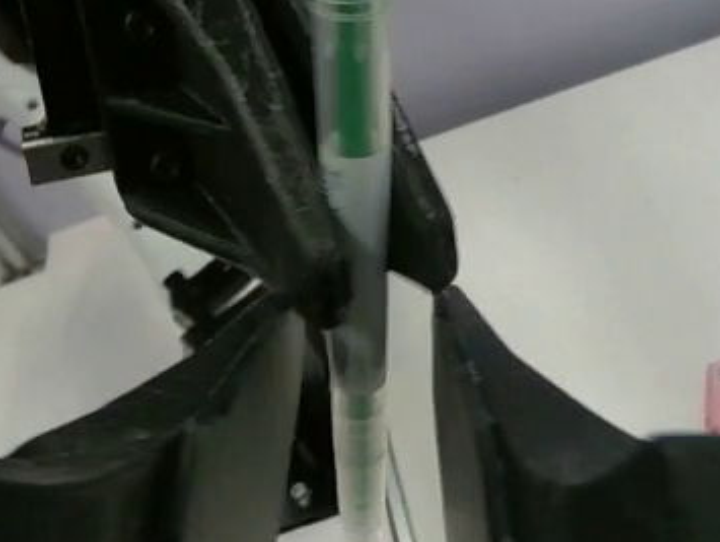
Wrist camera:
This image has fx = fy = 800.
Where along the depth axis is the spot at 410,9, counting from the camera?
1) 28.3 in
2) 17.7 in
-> 1
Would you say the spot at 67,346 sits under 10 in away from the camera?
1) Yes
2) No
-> 2
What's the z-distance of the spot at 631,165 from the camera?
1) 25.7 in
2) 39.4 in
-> 1
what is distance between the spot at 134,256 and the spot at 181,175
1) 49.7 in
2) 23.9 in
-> 2
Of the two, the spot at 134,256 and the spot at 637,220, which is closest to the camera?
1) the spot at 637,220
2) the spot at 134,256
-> 1
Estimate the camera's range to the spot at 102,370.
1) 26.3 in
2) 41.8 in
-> 1
